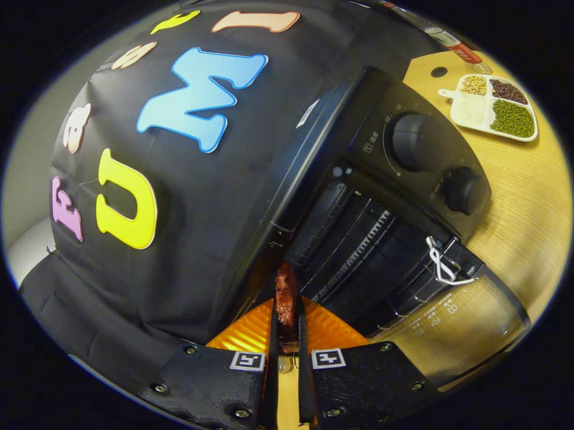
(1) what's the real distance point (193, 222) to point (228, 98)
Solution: 0.376 meters.
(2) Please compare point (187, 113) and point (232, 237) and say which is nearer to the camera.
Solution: Point (187, 113).
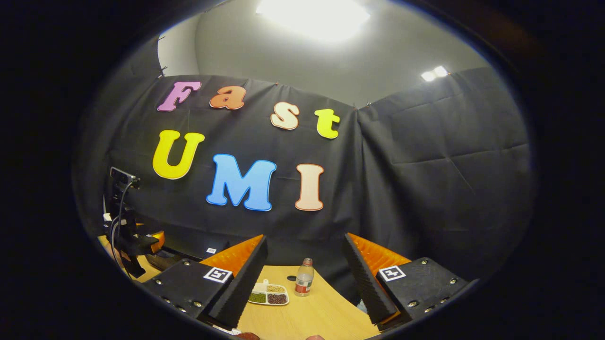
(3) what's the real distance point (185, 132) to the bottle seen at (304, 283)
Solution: 1.013 meters.
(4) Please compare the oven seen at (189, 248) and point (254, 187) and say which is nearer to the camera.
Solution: The oven seen at (189, 248).
